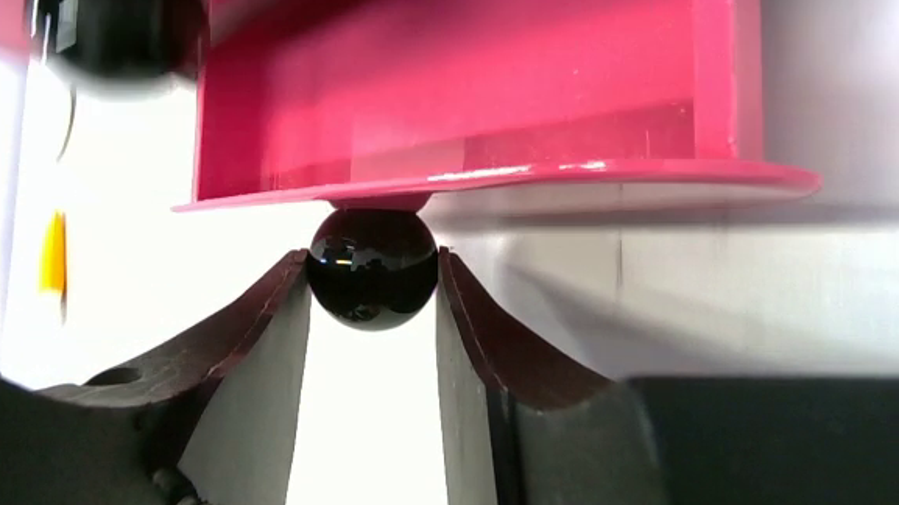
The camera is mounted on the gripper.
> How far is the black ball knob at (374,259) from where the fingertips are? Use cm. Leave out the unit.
1.5
